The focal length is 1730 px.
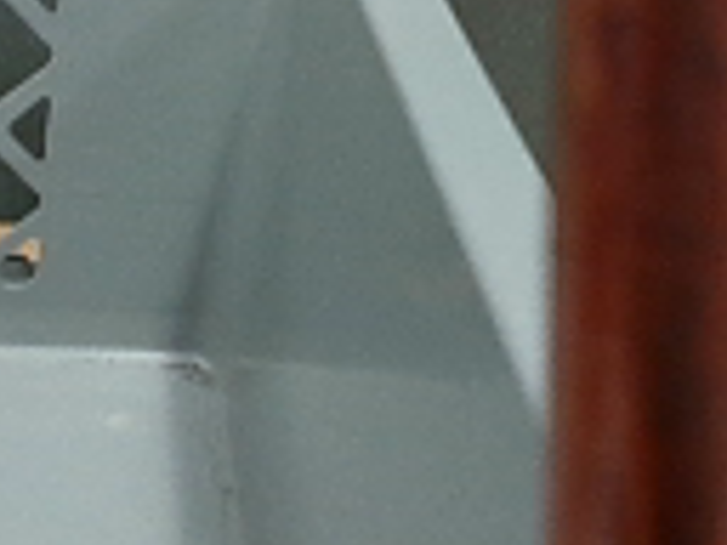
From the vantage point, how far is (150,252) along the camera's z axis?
0.399 meters

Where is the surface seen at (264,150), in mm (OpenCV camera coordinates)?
(-22, -27, 382)

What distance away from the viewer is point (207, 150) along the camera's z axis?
0.390 meters

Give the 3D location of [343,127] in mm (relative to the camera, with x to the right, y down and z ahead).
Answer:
(-4, -25, 306)

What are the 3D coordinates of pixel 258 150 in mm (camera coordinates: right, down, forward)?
(-23, -27, 385)

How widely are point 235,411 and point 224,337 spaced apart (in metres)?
0.025

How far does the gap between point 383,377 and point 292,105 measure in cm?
10.9

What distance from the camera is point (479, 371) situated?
8.40 inches

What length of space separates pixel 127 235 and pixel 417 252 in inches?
6.42

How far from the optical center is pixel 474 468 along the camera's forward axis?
213 millimetres

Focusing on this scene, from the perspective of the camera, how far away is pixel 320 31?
13.15 inches

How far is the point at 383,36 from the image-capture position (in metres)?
0.282

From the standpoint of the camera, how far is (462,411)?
0.220 metres

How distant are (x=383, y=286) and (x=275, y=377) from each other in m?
0.086

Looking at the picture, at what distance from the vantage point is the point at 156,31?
1.230ft

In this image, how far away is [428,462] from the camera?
234mm
